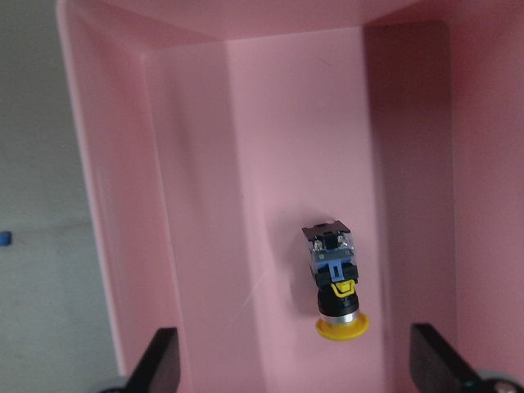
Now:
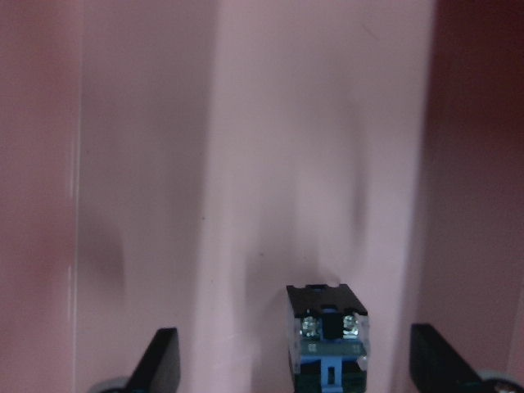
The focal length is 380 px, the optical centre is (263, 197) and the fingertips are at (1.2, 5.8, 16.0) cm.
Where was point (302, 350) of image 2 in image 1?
[316, 259]
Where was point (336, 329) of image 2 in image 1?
[333, 243]
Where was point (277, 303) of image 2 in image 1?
[298, 240]
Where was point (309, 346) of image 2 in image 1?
[319, 256]
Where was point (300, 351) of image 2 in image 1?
[315, 260]
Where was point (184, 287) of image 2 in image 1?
[238, 239]
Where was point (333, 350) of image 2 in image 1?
[334, 255]
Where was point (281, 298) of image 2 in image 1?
[300, 236]
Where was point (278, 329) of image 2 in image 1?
[302, 256]
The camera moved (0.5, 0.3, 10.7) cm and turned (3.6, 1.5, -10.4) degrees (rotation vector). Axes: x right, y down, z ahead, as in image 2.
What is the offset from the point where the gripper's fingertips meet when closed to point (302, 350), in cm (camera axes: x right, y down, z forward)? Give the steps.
In image 1: (316, 259)
Lens distortion: small
Without the rotation = (316, 259) rotated by (-3.6, -1.5, 10.4) degrees = (292, 291)
Disparity in y = 291 - 350 = -59 px
Pixels from centre = 291 - 197 = 94 px
Depth = (focal length · move down - pixels from centre · move ahead) / disparity = (380 · 0.3 - 94 · 10.7) / (-59) = (114 - 1005.8) / (-59) = -891.8 / (-59) = 15.1 cm
Right of the camera = (x - centre x) · depth / focal length = (302 - 263) · 15.1 / 380 = 1.5 cm
Down from the camera = (y - centre y) · depth / focal length = (350 - 197) · 15.1 / 380 = 6.1 cm
From the fingertips = (right, down, depth) - fingertips = (1.5, 6.1, 15.1) - (1.2, 5.8, 16.0) = (0.3, 0.3, -0.9) cm
Would the fingertips close on that exact spot? yes
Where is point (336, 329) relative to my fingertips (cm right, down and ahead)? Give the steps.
In image 1: (333, 243)
Lens distortion: small
Without the rotation = (333, 243) rotated by (-3.6, -1.5, 10.4) degrees = (312, 278)
Disparity in y = 278 - 329 = -51 px
Pixels from centre = 278 - 197 = 81 px
Depth = (focal length · move down - pixels from centre · move ahead) / disparity = (380 · 0.3 - 81 · 10.7) / (-51) = (114 - 866.7) / (-51) = -752.7 / (-51) = 14.8 cm
Right of the camera = (x - centre x) · depth / focal length = (336 - 263) · 14.8 / 380 = 2.8 cm
Down from the camera = (y - centre y) · depth / focal length = (329 - 197) · 14.8 / 380 = 5.1 cm
From the fingertips = (right, down, depth) - fingertips = (2.8, 5.1, 14.8) - (1.2, 5.8, 16.0) = (1.6, -0.7, -1.2) cm
Would the fingertips close on that exact spot? yes
